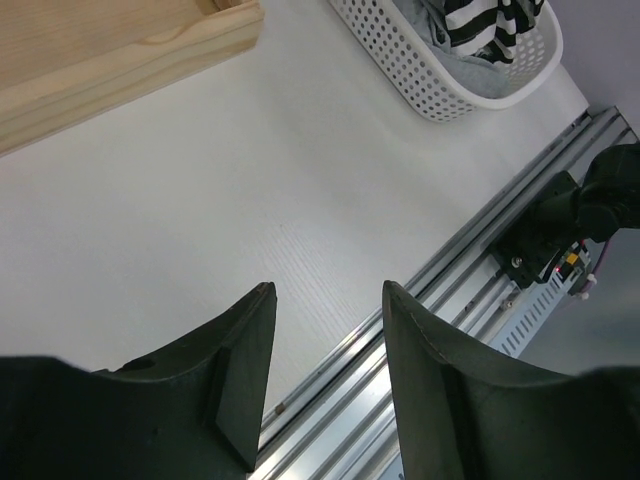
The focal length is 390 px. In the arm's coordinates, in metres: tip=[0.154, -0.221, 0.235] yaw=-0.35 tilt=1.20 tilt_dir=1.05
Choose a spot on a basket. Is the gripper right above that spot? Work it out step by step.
Basket: at (392, 42)
Going straight down, the gripper lands at: (235, 329)
Error right in the picture: about 0.140 m
Error up in the picture: about 0.307 m
Picture right, in the arm's axes = (cos(yaw), sin(yaw)) = (cos(-0.35), sin(-0.35)) = (0.939, -0.343)
Picture up, in the arm's axes = (-sin(yaw), cos(yaw)) = (0.343, 0.939)
Move = error right * picture right + error up * picture up = 0.140 * (0.939, -0.343) + 0.307 * (0.343, 0.939) = (0.237, 0.240) m
Target = tip + move = (0.154, -0.221) + (0.237, 0.240) = (0.391, 0.019) m
Distance to move = sqrt(0.237^2 + 0.240^2) = 0.337 m
Lined up (within 0.02 m)? 0.337 >= 0.02, so no
